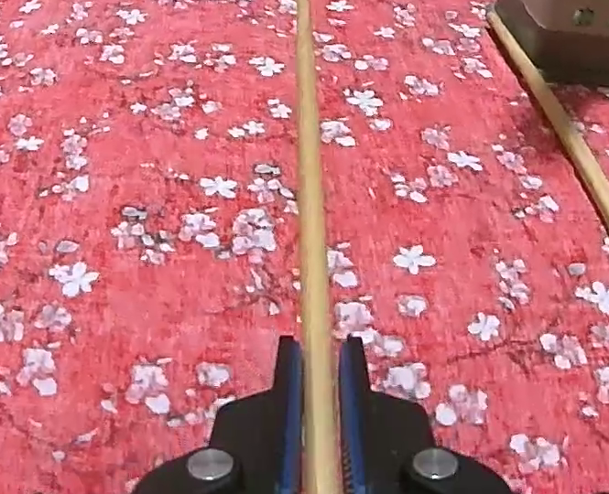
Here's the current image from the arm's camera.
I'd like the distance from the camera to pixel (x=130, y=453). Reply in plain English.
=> The camera depth at pixel (x=130, y=453) is 11.6 cm.
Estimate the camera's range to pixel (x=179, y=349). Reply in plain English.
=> The camera depth at pixel (x=179, y=349) is 13.2 cm.
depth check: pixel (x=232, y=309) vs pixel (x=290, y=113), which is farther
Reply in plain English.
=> As for pixel (x=232, y=309) and pixel (x=290, y=113), the farther away is pixel (x=290, y=113).
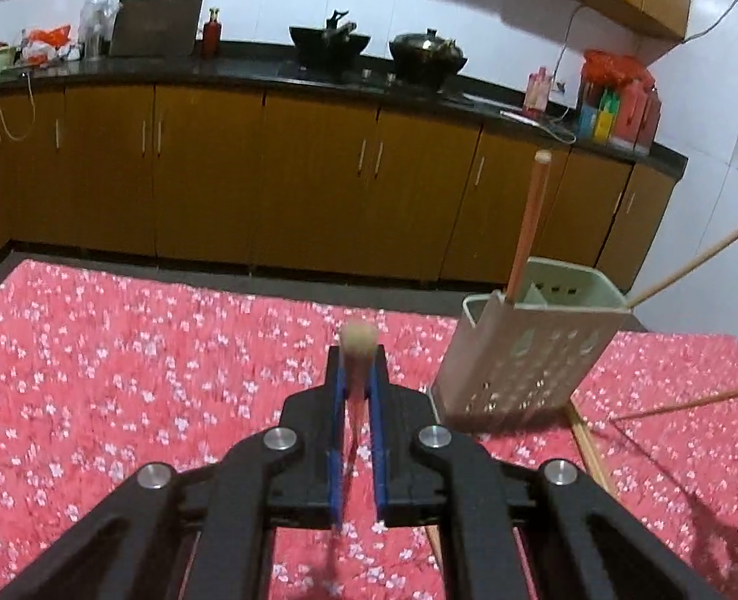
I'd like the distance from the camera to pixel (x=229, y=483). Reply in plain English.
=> The camera depth at pixel (x=229, y=483) is 6.5 cm.
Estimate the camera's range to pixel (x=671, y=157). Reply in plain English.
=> The camera depth at pixel (x=671, y=157) is 156.0 cm.
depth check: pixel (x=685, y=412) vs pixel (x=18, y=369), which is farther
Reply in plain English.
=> As for pixel (x=685, y=412) and pixel (x=18, y=369), the farther away is pixel (x=685, y=412).
